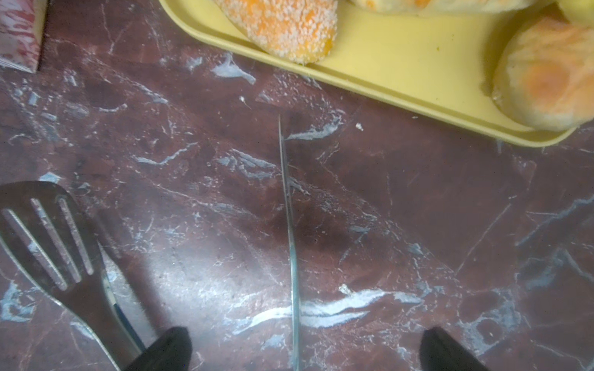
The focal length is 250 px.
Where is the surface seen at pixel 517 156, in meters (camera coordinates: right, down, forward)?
(0.153, -0.019, 0.173)

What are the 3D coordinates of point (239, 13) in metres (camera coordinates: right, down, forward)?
(-0.026, -0.073, 0.120)

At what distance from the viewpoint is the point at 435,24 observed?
16.0 centimetres

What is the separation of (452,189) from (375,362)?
124 mm

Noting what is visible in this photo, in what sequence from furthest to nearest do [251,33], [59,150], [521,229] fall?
[521,229] > [59,150] > [251,33]

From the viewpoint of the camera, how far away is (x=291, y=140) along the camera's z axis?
16.3 cm

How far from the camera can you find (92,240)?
6.09 inches

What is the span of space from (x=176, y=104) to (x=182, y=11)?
1.84 inches

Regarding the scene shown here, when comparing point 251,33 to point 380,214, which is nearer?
point 251,33

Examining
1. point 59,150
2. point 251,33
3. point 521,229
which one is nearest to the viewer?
point 251,33

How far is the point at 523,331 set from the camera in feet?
0.588

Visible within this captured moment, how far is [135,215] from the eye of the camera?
159mm

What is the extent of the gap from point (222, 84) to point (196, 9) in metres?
0.038

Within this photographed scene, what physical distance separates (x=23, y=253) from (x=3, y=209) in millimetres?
22

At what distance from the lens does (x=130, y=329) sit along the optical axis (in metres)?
0.151

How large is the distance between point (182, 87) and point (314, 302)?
0.498ft

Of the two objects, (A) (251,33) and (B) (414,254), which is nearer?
(A) (251,33)

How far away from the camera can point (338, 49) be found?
157 mm

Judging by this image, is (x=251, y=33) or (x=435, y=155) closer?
(x=251, y=33)

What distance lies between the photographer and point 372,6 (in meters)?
0.131

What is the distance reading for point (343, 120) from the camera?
0.539 ft

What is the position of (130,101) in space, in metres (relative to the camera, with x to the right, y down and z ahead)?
(-0.099, -0.046, 0.156)

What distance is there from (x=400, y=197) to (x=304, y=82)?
3.68 inches
